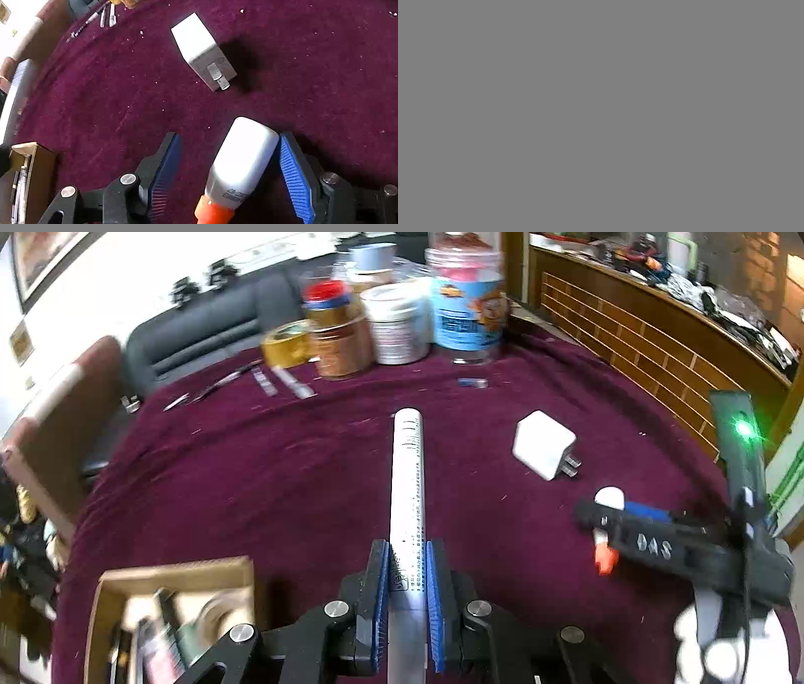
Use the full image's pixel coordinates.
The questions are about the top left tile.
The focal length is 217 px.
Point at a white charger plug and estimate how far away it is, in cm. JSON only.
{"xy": [201, 53], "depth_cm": 13.8}
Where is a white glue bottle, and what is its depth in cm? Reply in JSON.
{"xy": [243, 163], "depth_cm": 10.3}
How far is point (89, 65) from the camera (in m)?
0.319
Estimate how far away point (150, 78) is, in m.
0.216
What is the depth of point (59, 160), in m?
0.214
